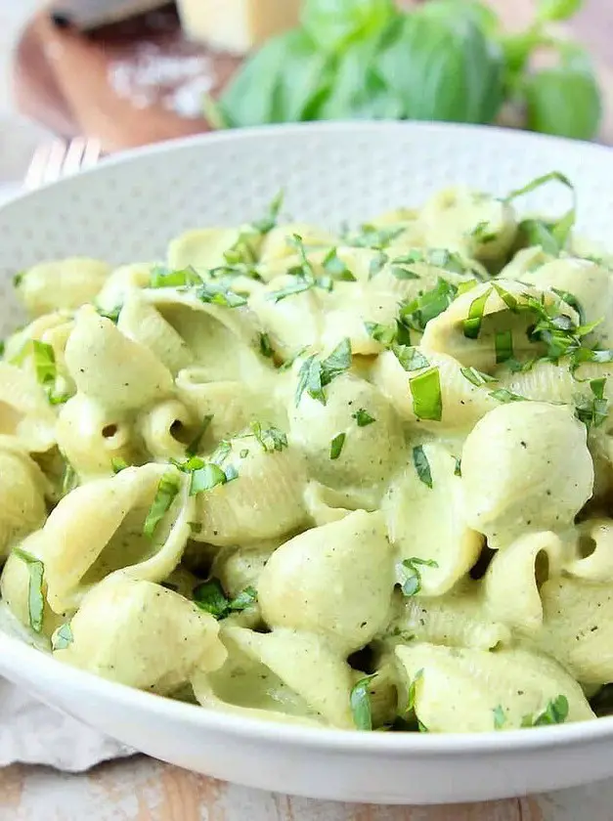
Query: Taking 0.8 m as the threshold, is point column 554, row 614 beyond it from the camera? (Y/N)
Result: N
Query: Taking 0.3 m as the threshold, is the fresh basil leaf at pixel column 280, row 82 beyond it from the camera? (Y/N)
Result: Y
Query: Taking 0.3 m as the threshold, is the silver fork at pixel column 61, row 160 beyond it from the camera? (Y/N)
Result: Y
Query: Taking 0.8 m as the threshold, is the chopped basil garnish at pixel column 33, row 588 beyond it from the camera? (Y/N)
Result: N
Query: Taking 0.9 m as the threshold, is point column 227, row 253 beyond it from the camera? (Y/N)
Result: N
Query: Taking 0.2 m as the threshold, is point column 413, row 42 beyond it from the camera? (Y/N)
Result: Y
